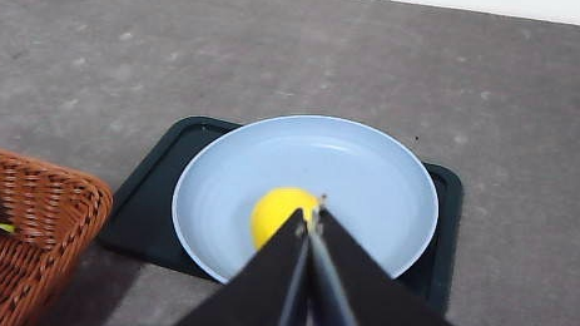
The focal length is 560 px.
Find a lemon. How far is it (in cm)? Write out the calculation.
Pixel: (272, 215)
Edges: (250, 229), (309, 193)
Size in pixels = sqrt((309 - 250)^2 + (229 - 193)^2) = 69 px
True size: about 4.7 cm
Depth = focal length * true size / size in pixels = 560 * 4.7 / 69 = 38.1 cm
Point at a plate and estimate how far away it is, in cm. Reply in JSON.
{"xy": [363, 178], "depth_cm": 47.2}
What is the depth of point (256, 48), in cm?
67.0
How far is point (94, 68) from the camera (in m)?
0.63
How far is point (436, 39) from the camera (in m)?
0.69
